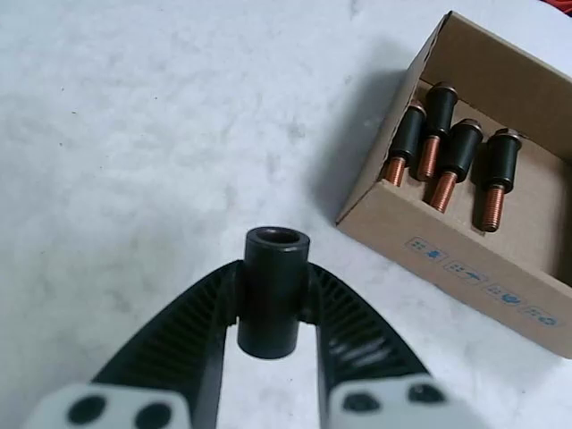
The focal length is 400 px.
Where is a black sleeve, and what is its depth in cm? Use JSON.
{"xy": [273, 286], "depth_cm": 12.1}
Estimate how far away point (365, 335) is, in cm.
9.7
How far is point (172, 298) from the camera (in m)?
0.195
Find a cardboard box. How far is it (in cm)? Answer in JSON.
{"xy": [447, 259], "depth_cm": 19.5}
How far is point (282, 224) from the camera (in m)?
0.222
